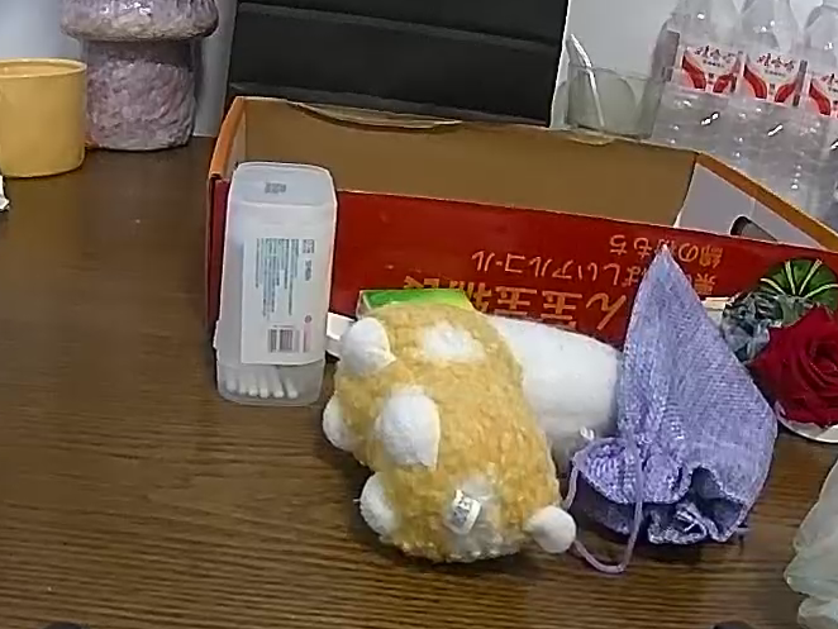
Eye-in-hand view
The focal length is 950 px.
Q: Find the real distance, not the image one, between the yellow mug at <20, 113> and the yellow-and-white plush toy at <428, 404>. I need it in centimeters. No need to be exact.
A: Straight line: 48 centimeters.
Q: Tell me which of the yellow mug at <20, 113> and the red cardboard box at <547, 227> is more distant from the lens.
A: The yellow mug is deeper.
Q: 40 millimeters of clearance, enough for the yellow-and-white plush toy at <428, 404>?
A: no
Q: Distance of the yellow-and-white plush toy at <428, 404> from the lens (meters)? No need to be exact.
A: 0.27 meters from the camera.
